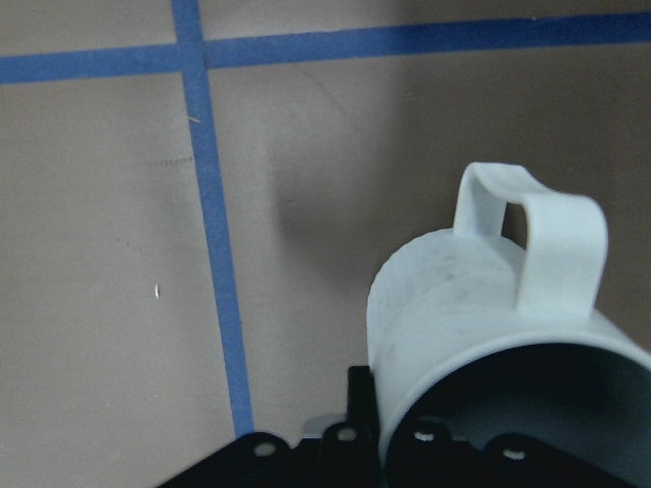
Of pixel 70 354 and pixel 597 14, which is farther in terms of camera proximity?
pixel 70 354

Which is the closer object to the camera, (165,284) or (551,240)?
(551,240)

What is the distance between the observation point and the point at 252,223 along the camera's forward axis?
0.205 meters

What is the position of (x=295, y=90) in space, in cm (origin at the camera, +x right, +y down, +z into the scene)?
(-1.4, -6.0, 18.7)

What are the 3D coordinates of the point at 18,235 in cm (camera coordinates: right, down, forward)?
(-13.9, -0.3, 20.9)

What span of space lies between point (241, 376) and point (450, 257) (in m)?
0.122

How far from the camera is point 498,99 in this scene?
0.186 m

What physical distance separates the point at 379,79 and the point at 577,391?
0.138 metres

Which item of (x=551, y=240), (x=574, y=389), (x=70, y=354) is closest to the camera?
(x=551, y=240)

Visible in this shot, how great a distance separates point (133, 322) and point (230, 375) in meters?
0.052

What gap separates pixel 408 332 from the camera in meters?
0.142

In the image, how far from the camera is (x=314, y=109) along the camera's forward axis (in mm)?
189

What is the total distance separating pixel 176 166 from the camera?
0.648 ft

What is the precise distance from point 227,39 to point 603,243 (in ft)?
0.485

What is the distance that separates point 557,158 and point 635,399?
9.5cm

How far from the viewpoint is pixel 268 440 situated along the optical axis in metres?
0.109

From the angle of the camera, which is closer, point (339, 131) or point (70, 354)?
point (339, 131)

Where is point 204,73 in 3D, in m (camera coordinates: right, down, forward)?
(-0.049, -0.067, 0.185)

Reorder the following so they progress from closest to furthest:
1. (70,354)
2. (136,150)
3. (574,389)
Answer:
(574,389), (136,150), (70,354)

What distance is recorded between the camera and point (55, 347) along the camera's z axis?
228 millimetres

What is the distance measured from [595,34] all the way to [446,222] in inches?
3.56

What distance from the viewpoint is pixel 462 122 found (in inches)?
7.46

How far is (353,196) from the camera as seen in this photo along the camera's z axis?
20.0cm
